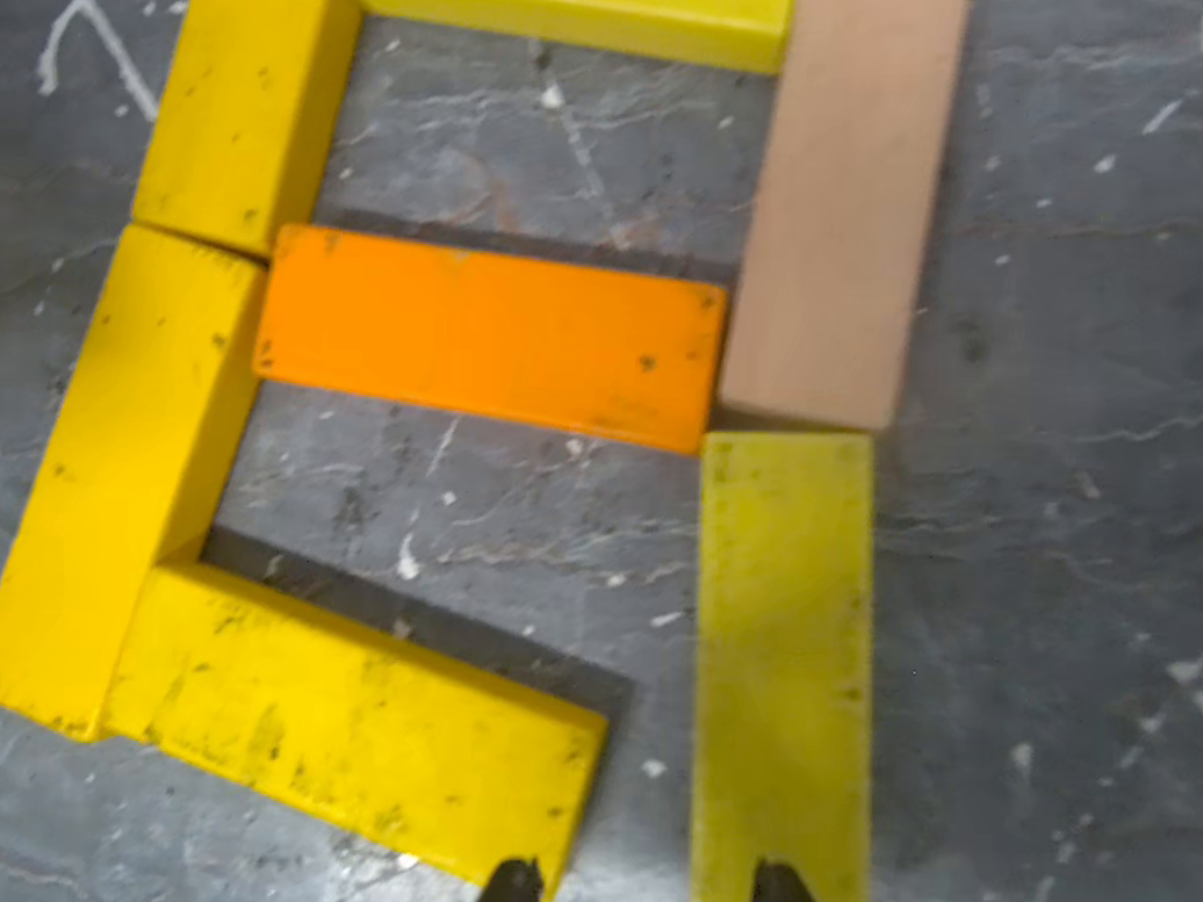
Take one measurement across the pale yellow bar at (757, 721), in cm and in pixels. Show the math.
Actual span: about 2.9 cm
Edges: (694, 720), (871, 723)
Apparent span = sqrt((871 - 694)^2 + (723 - 720)^2) = 177 px
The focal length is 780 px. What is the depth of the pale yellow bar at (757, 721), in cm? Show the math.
Depth = focal length * actual span / apparent span = 780 * 2.9 / 177 = 12.8 cm
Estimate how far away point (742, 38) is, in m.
0.14
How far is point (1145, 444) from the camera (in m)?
0.14
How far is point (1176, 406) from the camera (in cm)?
14.1
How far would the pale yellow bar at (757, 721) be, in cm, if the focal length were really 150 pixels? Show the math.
Depth = focal length * actual span / apparent span = 150 * 2.9 / 177 = 2.5 cm
